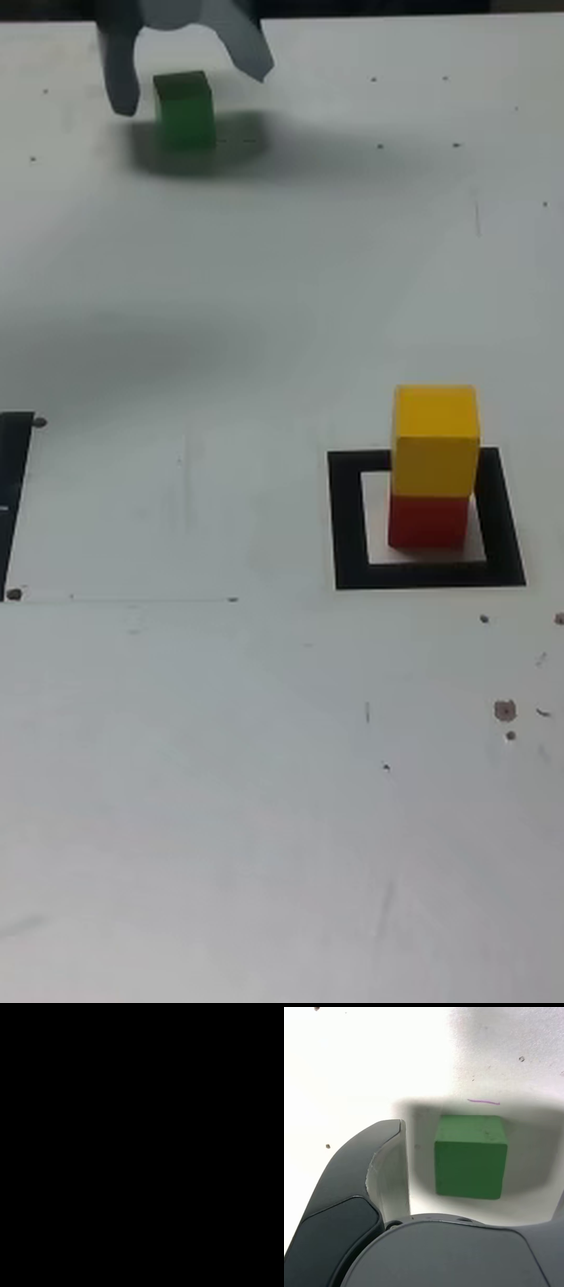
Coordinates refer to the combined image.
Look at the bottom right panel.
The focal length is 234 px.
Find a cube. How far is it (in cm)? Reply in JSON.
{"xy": [471, 1156], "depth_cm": 13.7}
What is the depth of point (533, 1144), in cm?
16.2
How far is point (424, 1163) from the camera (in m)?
0.192
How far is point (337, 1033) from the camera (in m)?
0.158
